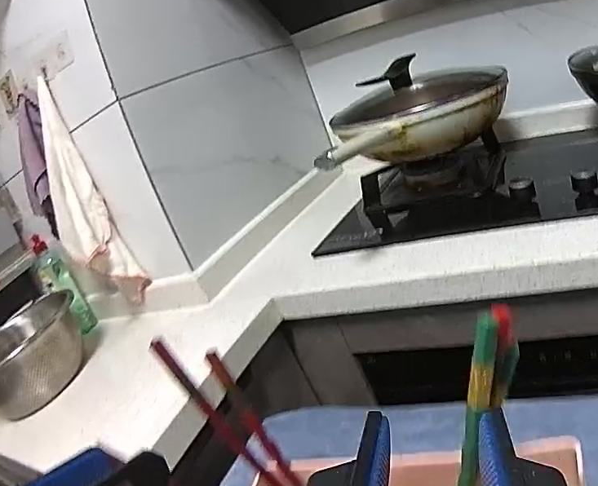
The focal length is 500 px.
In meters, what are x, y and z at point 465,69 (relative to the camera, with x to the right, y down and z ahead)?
(0.274, -0.310, 0.816)

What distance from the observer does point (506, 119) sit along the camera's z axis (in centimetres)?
100.8

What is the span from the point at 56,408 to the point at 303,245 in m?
0.50

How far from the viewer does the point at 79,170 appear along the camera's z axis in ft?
2.62

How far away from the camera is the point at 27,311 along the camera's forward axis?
88.6cm

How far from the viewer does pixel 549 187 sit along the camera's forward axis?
0.69m

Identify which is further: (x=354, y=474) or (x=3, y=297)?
(x=3, y=297)

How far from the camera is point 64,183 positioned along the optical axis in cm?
79.0

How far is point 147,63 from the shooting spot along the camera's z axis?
2.548 feet

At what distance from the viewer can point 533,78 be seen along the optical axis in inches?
37.53

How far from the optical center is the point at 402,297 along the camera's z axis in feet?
2.08

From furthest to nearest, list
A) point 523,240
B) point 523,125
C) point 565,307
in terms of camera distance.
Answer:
point 523,125 > point 523,240 > point 565,307

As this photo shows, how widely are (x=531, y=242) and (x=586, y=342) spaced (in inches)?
5.95

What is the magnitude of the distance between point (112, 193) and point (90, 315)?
11.54 inches

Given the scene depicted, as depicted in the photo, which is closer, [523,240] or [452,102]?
[523,240]

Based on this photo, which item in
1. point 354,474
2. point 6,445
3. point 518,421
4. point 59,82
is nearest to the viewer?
point 354,474

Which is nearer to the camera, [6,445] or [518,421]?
[518,421]

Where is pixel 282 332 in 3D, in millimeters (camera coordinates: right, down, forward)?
(-26, 132, 755)

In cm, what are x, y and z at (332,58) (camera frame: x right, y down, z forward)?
(6.1, -43.8, 114.8)

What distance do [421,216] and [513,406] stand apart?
0.40 metres

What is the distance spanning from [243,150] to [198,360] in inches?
17.88

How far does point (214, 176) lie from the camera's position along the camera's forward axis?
2.921 ft

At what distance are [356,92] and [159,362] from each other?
0.77 m
